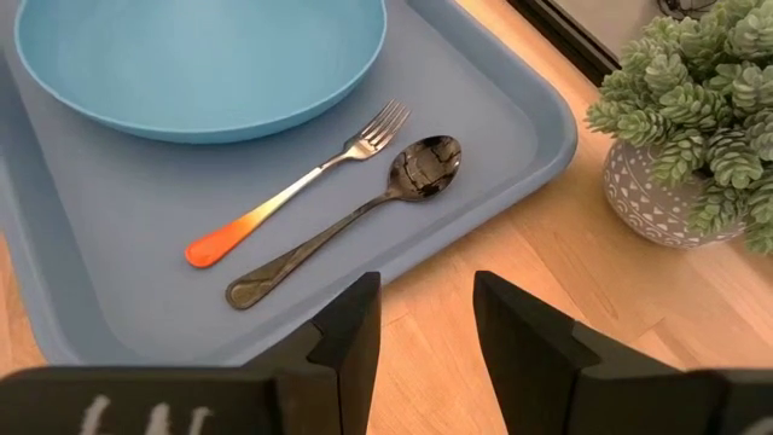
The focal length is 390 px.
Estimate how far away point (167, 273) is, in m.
0.215
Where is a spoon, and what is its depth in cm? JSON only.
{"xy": [425, 167], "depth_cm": 25.0}
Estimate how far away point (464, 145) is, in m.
0.286
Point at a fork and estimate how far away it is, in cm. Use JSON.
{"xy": [208, 249], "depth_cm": 22.1}
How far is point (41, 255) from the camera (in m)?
0.193
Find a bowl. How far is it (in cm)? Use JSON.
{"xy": [191, 71], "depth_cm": 28.8}
